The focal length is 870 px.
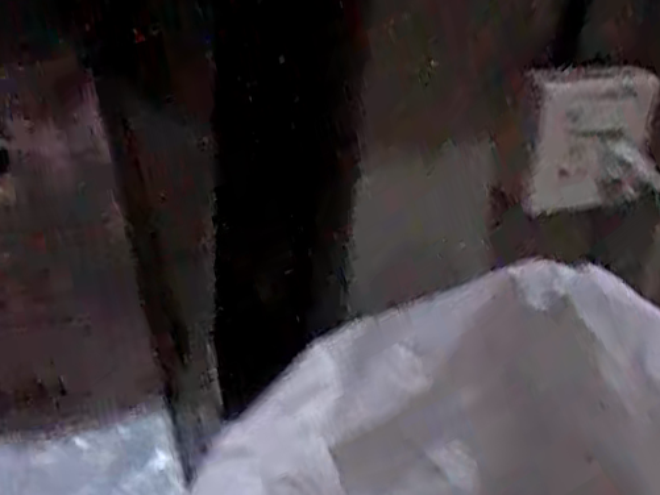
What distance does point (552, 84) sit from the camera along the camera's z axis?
0.499 metres

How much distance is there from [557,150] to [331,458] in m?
0.234

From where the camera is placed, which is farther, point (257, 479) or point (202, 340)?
point (202, 340)

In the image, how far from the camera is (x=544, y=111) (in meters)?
0.510

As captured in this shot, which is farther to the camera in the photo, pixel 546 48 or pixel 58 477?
pixel 58 477

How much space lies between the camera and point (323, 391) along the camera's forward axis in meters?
0.496

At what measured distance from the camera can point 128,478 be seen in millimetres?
660

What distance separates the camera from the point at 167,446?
0.676 meters

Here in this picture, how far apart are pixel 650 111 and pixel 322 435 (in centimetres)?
28.5

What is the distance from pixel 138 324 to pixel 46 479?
14.5cm

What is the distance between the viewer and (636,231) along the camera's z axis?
587 millimetres

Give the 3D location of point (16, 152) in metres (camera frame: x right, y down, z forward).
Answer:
(-0.137, -0.042, 0.380)

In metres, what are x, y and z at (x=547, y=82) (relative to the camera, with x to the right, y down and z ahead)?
(0.125, -0.095, 0.496)

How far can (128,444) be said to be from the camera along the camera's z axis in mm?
677

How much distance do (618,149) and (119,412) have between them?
0.425 meters

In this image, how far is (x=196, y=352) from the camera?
669 mm

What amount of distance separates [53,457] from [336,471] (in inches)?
10.91

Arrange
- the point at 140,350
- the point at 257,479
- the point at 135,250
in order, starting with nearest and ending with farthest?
the point at 257,479
the point at 135,250
the point at 140,350

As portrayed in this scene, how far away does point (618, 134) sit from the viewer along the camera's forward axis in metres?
0.538

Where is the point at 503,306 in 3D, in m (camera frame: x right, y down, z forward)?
(0.094, 0.032, 0.466)

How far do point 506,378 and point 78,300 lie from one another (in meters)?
0.288

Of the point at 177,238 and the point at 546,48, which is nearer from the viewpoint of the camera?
the point at 546,48

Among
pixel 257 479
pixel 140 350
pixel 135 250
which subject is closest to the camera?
pixel 257 479
